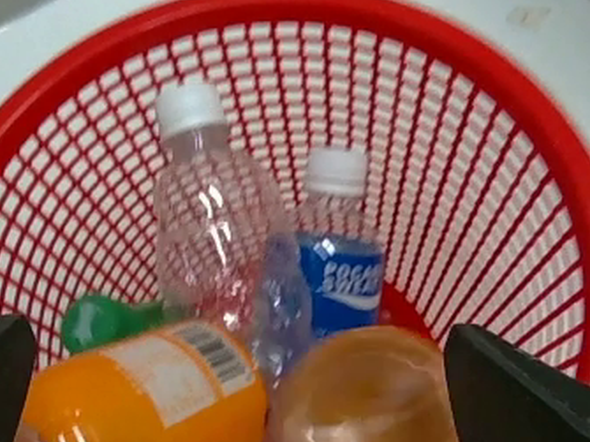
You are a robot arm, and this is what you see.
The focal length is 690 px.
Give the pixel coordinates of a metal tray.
No metal tray in view
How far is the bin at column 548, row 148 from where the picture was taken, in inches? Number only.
10.5
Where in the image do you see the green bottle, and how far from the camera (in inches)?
column 104, row 321, 11.9 inches
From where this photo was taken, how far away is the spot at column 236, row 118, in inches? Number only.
14.6
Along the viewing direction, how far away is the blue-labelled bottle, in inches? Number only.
13.0
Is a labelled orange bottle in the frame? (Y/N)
Y
